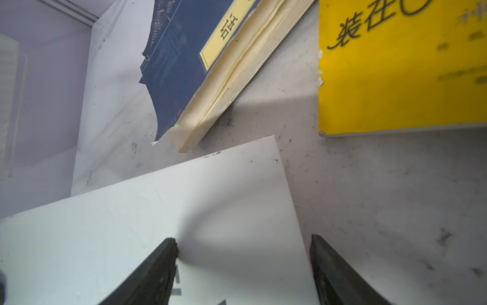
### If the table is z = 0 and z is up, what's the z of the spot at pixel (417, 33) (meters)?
Approx. 0.02 meters

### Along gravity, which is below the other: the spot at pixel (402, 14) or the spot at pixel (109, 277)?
The spot at pixel (402, 14)

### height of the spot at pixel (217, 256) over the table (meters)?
Approx. 0.06 meters

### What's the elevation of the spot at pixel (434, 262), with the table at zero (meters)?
Approx. 0.00 meters

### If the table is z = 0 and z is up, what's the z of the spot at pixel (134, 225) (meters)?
Approx. 0.08 meters

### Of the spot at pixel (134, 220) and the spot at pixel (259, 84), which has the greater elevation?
The spot at pixel (134, 220)

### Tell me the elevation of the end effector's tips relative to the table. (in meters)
Approx. 0.05 meters

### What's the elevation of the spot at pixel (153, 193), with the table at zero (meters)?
Approx. 0.07 meters

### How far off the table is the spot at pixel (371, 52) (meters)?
Approx. 0.02 meters

